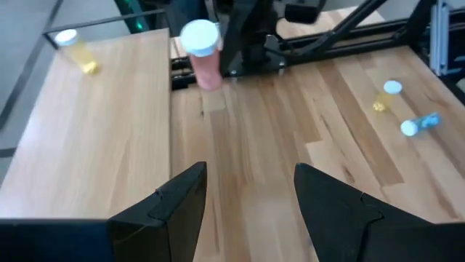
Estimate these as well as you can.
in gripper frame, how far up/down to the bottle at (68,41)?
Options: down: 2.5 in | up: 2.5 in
up: 2.5 in

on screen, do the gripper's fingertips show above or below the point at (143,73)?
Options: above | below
below

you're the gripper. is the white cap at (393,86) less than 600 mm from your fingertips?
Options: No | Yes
Yes

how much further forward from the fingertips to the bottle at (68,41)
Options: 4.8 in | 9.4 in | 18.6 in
9.4 in

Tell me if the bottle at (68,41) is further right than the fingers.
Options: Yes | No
No

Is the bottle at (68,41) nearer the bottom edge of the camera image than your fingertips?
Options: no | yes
no

